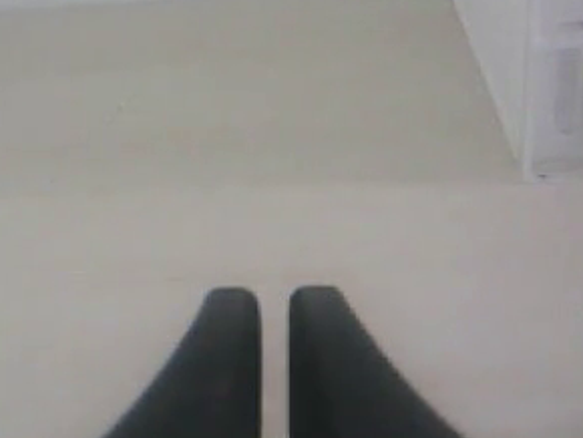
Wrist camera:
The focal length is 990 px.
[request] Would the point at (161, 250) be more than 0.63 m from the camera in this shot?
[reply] no
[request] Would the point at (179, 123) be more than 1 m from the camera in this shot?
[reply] no
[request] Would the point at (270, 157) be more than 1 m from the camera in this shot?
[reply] no
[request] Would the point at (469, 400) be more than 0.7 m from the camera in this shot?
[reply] no
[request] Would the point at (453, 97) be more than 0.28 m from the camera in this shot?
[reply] yes
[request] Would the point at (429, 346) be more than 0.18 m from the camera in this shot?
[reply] yes
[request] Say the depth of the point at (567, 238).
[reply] approx. 0.424 m
